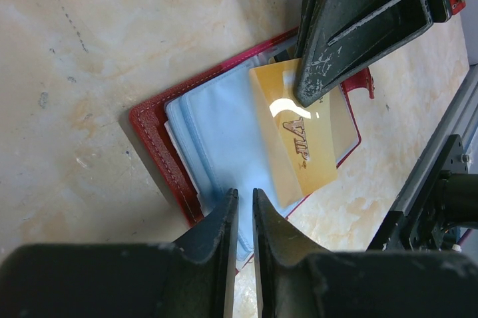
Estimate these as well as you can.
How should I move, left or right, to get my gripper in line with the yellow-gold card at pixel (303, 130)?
Right
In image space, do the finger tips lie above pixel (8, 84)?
No
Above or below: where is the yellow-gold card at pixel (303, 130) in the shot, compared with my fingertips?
Above
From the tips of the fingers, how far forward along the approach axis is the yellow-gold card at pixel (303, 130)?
4.8 cm
